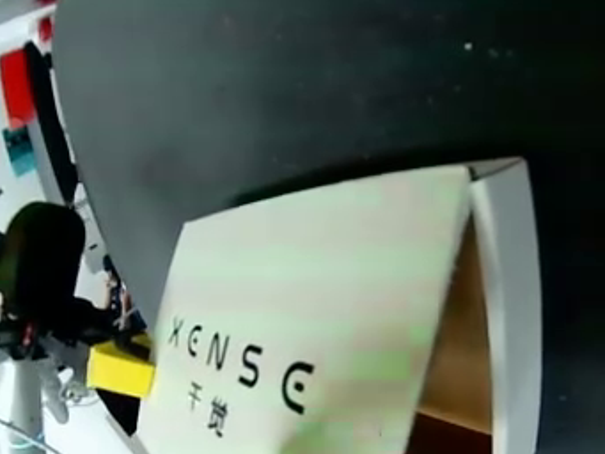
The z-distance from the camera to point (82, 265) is 8.9 feet.
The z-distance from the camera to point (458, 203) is 0.3 feet.
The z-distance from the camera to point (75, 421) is 8.3 feet.
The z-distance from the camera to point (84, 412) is 8.6 feet.
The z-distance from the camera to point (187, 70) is 0.8 feet.
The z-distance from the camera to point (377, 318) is 0.3 feet.
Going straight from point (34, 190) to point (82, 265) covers 2.6 feet.
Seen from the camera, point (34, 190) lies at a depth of 8.2 feet.
